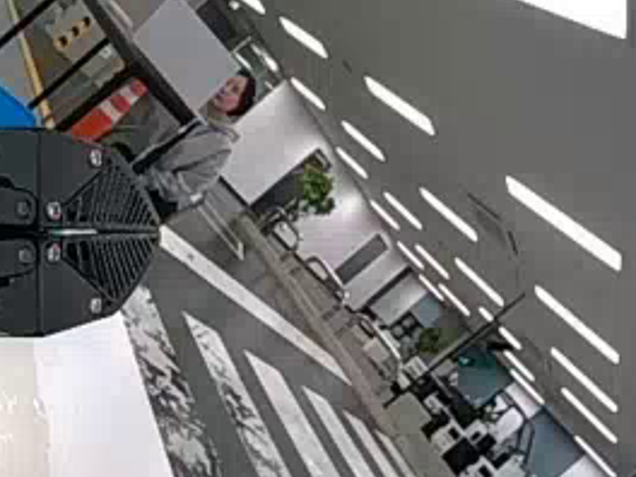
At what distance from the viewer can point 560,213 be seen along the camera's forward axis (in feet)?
14.37

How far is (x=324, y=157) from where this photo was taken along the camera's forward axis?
8845mm

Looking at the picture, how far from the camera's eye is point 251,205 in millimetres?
8820

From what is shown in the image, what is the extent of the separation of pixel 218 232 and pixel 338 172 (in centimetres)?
277.9

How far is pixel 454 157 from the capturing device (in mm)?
5627

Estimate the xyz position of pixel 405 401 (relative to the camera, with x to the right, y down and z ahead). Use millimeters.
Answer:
(1166, 2153, 6949)

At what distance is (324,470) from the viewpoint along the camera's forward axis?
3538mm

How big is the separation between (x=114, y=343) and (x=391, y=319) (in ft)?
28.33

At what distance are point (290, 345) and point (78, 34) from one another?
4650mm

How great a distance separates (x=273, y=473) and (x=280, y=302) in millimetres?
4236

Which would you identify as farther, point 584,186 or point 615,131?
point 584,186

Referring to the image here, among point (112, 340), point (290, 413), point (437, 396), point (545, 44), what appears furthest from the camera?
point (437, 396)

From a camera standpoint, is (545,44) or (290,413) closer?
(545,44)

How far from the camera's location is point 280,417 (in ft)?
11.78

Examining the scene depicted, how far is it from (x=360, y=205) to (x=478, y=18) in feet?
18.37

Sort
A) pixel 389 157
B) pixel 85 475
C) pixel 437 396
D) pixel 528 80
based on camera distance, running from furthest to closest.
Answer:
1. pixel 437 396
2. pixel 389 157
3. pixel 528 80
4. pixel 85 475

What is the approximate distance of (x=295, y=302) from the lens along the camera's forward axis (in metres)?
7.78

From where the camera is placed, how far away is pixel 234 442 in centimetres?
267.7

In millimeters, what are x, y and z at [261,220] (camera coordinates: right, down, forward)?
(-948, -307, 8832)

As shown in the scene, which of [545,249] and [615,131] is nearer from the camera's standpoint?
[615,131]

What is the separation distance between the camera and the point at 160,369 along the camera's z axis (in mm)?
2553

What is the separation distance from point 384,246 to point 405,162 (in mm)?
2040

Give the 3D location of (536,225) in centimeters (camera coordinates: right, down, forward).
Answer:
(213.0, -13.0, 508.2)
